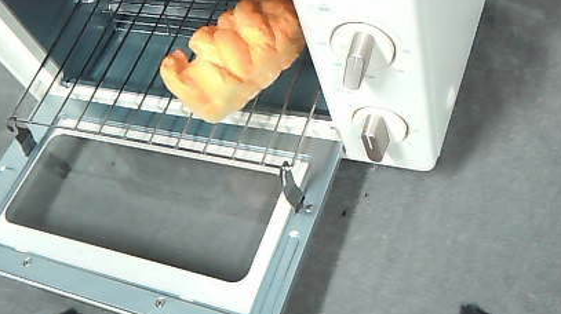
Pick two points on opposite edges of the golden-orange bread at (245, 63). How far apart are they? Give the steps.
Physical size ≈ 5.4 cm
Opposite edges: (213, 25), (265, 87)
Size in the image = √((265 − 213)² + (87 − 25)²) = 81 px
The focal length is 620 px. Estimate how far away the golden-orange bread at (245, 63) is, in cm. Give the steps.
Depth = focal length × physical size ÷ size in the image = 620 × 5.4 ÷ 81 = 41.3 cm
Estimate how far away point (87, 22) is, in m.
0.552
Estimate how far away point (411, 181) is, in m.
0.467
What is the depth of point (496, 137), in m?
0.464
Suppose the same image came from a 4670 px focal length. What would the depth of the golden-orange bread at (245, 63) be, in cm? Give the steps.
Depth = focal length × physical size ÷ size in the image = 4670 × 5.4 ÷ 81 = 311.3 cm
